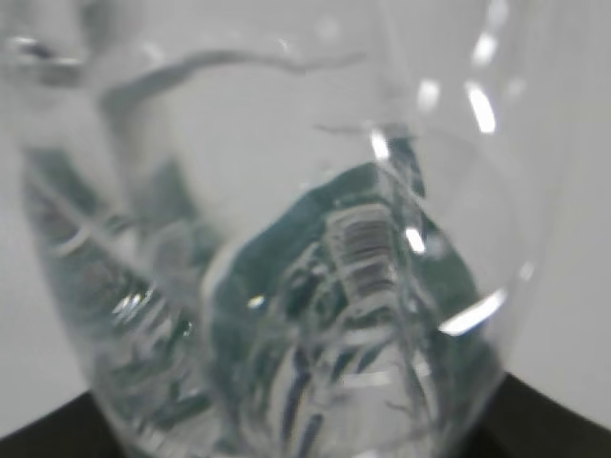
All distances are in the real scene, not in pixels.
Straight-line distance, pixel (575, 210) to pixel (597, 58)?
4.1 inches
Can you tell how far pixel (597, 58) is from the camera?
12.6 inches
Pixel (579, 261) — depth?
12.0 inches
What depth does the camera see pixel (570, 208) at?
12.4 inches
